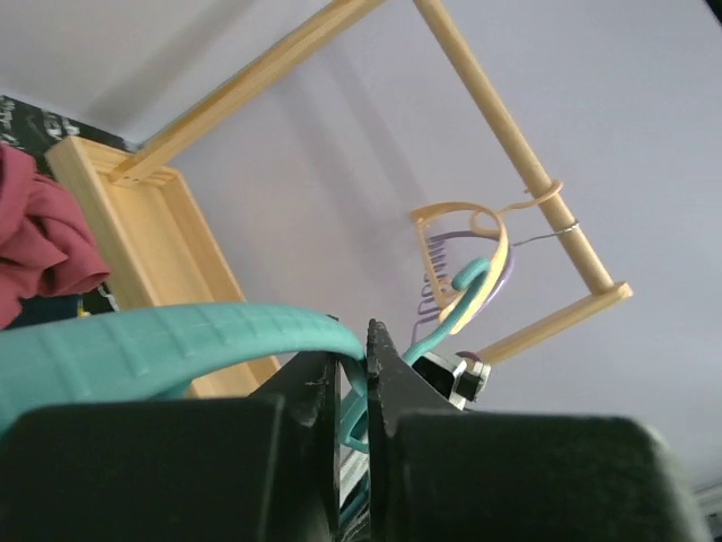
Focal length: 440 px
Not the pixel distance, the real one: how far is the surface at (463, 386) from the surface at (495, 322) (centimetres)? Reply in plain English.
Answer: The Euclidean distance from the surface at (463, 386) to the surface at (495, 322) measures 43.0 cm.
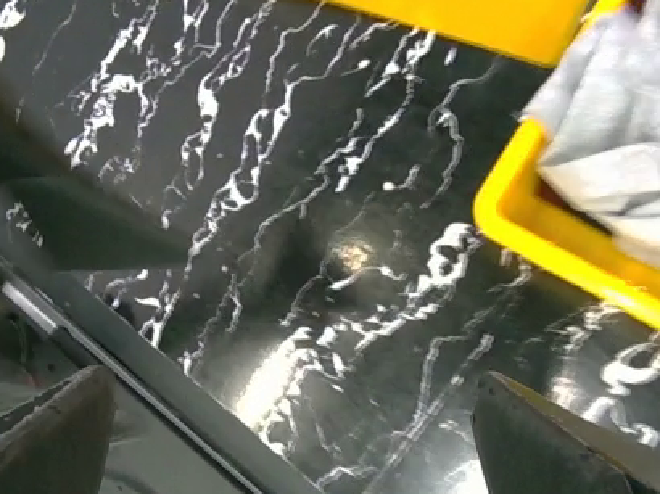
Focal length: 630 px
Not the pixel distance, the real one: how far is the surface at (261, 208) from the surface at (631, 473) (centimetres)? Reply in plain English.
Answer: The Euclidean distance from the surface at (261, 208) to the surface at (631, 473) measures 39.4 cm.
